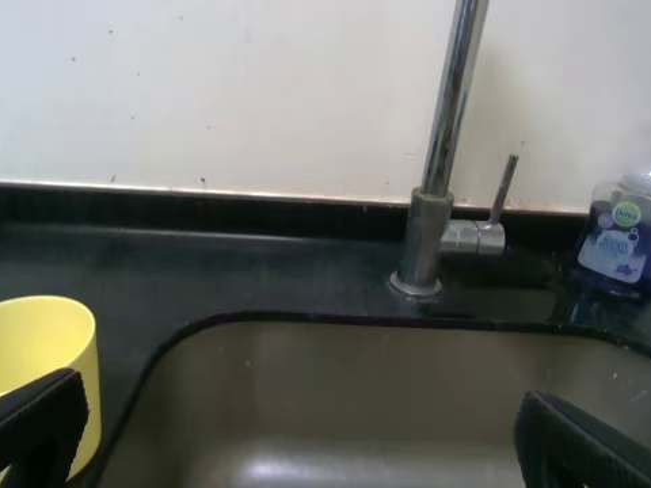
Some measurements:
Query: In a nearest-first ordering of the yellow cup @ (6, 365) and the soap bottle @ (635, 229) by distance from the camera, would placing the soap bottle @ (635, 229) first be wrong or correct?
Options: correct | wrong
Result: wrong
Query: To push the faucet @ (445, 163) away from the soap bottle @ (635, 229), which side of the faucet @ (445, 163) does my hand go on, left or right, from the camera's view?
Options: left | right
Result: right
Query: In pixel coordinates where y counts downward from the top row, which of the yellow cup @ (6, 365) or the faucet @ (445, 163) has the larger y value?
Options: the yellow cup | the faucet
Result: the yellow cup
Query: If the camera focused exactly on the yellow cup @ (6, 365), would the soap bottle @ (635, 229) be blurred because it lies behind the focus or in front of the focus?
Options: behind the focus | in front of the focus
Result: behind the focus
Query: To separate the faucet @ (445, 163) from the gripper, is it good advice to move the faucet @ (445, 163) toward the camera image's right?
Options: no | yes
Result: yes
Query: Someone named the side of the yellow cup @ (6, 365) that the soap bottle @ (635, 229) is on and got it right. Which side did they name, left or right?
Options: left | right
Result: right
